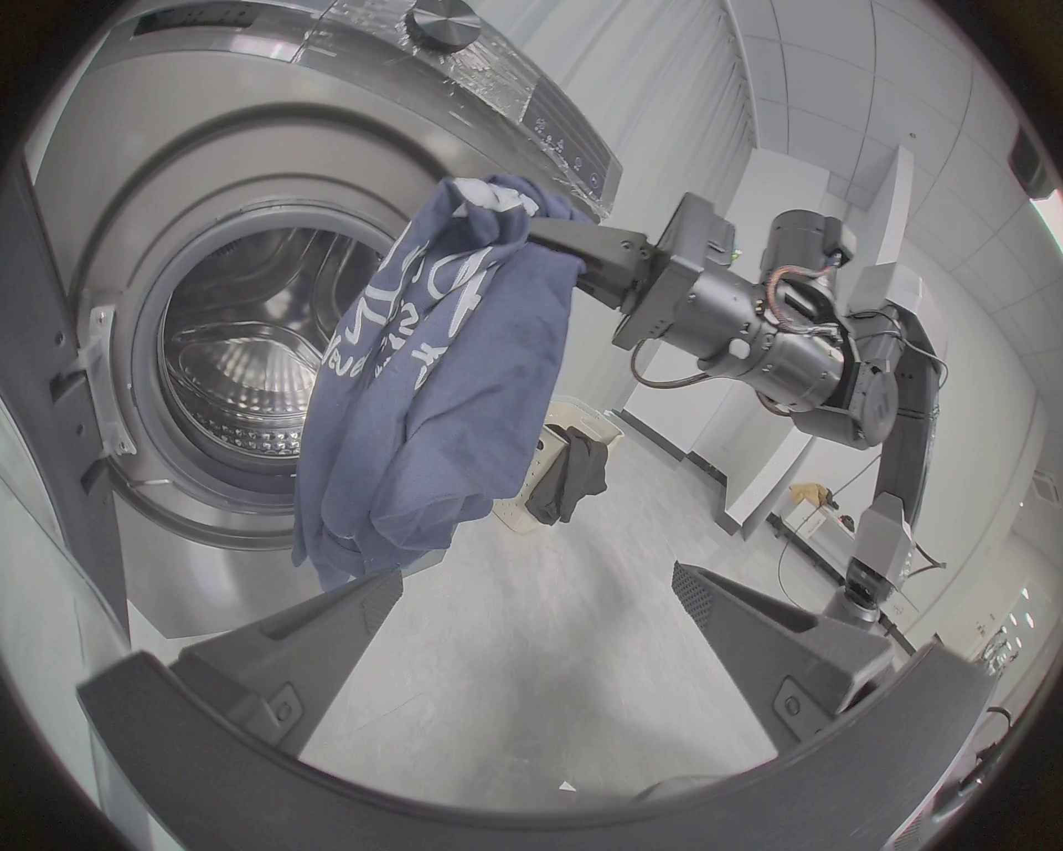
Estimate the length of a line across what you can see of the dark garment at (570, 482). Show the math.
Real size ≈ 22.1 cm
Endpoints: (557, 519), (588, 436)
Apparent size = √((588 - 557)² + (519 - 436)²) = 89 px
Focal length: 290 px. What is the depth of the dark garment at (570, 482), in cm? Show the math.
Depth = focal length · real size / apparent size = 290 · 22.1 / 89 = 72.0 cm
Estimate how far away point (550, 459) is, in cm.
69.3
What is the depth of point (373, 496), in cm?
15.5
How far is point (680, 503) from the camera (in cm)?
156.0
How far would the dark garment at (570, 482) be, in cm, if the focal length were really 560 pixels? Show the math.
Depth = focal length · real size / apparent size = 560 · 22.1 / 89 = 139.1 cm
